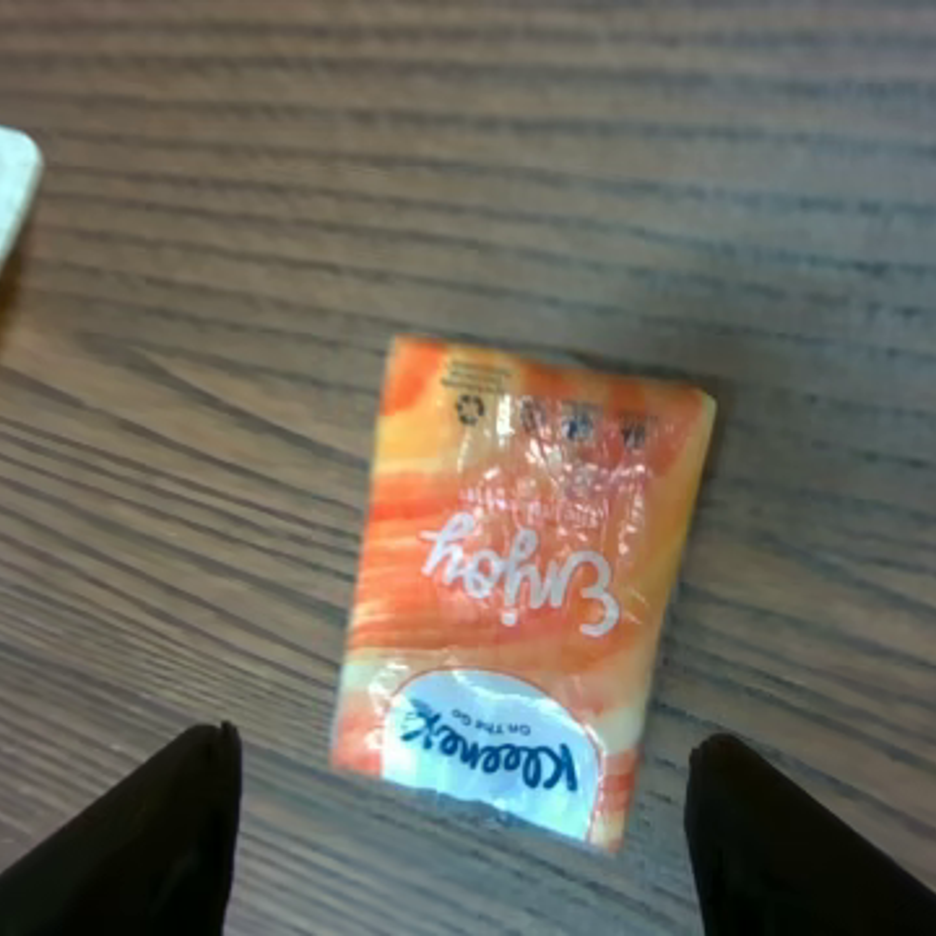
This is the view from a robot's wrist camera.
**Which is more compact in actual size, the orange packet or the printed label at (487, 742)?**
the printed label

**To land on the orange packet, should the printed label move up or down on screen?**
up

